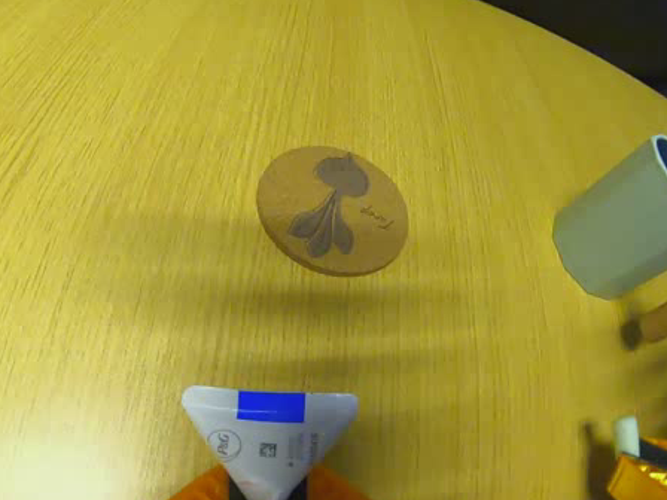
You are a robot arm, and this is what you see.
which way does the round cork coaster at pixel column 332, row 212 move in the image to get to the white toothpaste tube, up or down?
=> down
If the gripper fingers can only open to 200 millimetres, is the round cork coaster at pixel column 332, row 212 too wide to fit between them?
=> No
With the cup as the destination, does the white toothpaste tube travel closer to the camera or farther from the camera?
=> farther
I need the cup at the round cork coaster at pixel column 332, row 212. Do I move it left or right in the picture?
=> left
Horizontally in the image, is the cup on the left or the right of the white toothpaste tube?
=> right
To reach the white toothpaste tube, which vertical direction in the picture must the cup travel?
=> down
